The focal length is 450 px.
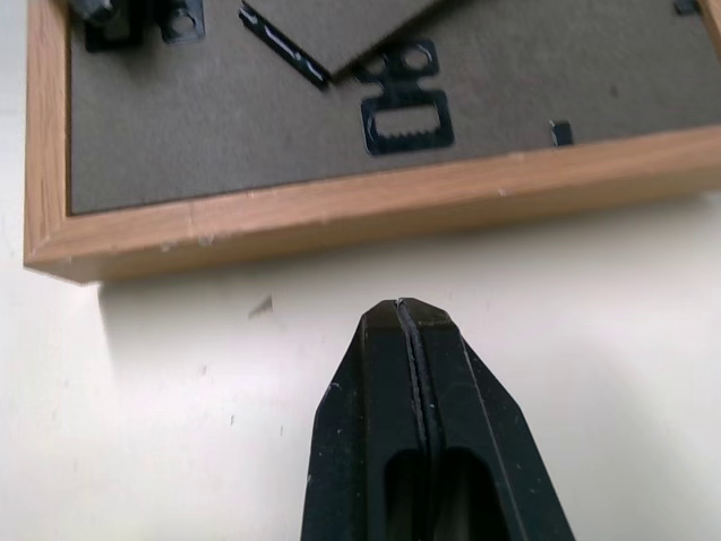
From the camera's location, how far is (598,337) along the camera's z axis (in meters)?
0.115

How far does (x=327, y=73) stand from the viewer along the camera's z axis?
11.3 centimetres

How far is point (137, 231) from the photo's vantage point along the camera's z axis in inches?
3.99

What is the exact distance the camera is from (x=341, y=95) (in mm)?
114

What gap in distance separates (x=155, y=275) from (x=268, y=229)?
0.129 feet

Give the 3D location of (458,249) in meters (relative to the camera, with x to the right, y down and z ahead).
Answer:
(0.027, -0.006, 0.123)

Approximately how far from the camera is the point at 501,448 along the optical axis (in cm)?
5.9

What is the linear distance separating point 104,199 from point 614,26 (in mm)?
140

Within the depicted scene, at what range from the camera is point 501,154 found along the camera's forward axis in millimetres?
109

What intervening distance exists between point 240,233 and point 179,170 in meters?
0.023

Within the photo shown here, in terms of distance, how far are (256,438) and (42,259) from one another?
0.210 ft

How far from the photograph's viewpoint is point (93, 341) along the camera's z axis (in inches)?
4.55

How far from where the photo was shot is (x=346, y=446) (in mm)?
62

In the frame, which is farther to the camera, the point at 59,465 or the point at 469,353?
the point at 59,465

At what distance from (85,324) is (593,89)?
0.482 ft

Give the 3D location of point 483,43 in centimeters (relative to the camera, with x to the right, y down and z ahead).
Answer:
(3.3, -6.1, 11.9)

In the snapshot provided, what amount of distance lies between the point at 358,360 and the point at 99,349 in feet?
0.260

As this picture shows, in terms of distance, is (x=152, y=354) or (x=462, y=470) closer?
(x=462, y=470)

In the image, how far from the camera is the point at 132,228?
0.102 m

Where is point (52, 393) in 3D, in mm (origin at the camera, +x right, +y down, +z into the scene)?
(-78, 31, 111)
